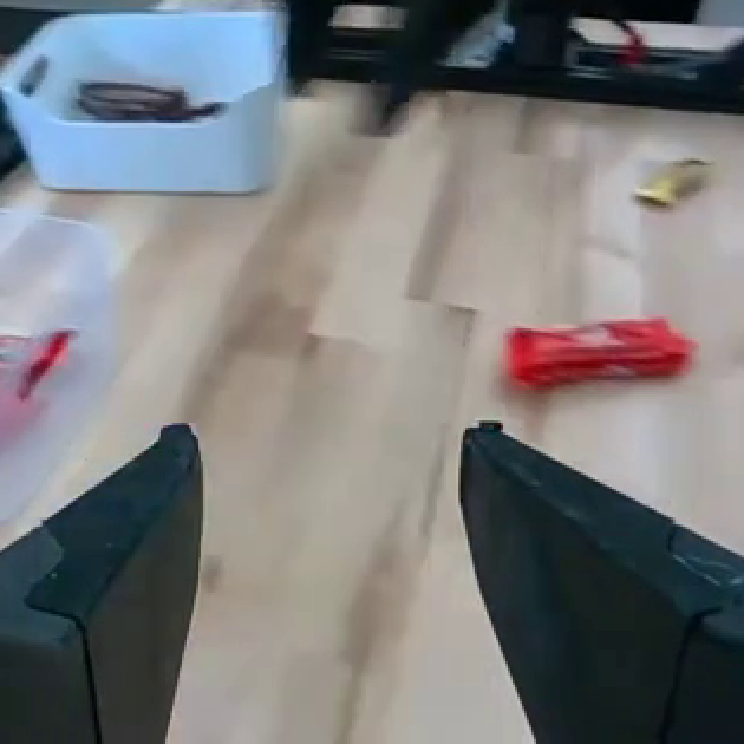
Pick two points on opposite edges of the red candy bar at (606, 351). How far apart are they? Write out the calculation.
Physical size ≈ 9.7 cm
Endpoints: (506, 359), (694, 344)
Size in pixels = √((694 - 506)² + (359 - 344)²) = 189 px
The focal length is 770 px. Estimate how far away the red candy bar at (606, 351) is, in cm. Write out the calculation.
Depth = focal length × physical size / size in pixels = 770 × 9.7 / 189 = 39.5 cm
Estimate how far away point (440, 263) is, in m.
0.469
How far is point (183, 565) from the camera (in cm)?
9.1
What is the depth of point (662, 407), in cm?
37.3
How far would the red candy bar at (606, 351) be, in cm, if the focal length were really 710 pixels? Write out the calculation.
Depth = focal length × physical size / size in pixels = 710 × 9.7 / 189 = 36.4 cm
